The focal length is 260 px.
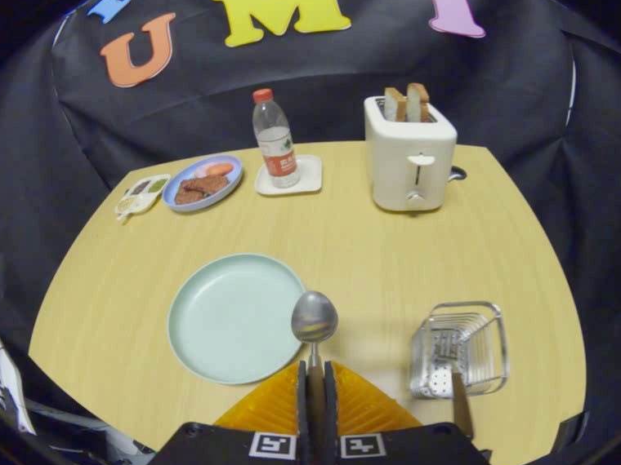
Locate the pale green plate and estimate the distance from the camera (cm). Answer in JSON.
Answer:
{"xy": [232, 319], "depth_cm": 33.3}

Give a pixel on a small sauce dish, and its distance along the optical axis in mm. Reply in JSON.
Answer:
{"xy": [140, 195], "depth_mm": 599}

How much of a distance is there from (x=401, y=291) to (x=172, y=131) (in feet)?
2.880

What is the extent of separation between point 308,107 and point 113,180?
873mm

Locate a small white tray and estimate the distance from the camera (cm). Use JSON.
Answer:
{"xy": [310, 177], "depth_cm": 54.7}

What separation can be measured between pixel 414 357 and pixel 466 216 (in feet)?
0.979

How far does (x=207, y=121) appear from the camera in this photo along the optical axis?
0.728 metres

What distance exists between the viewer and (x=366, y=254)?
389 millimetres

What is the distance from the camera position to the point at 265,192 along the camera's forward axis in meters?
0.526

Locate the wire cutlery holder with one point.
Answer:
(461, 347)

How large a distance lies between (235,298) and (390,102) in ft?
1.417

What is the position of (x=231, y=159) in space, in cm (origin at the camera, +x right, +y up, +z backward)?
(-19.9, 21.3, -62.1)

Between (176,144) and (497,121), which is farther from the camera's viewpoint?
(176,144)

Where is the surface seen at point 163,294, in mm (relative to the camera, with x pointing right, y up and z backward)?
(-248, -115, -381)

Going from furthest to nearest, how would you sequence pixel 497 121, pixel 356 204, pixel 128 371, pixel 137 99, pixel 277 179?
1. pixel 137 99
2. pixel 497 121
3. pixel 277 179
4. pixel 356 204
5. pixel 128 371

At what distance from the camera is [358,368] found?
26.5 centimetres

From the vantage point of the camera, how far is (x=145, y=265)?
1.430ft

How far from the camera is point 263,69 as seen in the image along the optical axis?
59.0 centimetres

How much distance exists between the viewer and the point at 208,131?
756 millimetres

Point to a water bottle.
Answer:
[274,139]

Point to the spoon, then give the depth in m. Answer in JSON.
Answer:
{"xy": [314, 323], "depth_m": 0.165}

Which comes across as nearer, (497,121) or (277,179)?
(277,179)

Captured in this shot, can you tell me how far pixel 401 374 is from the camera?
249 mm
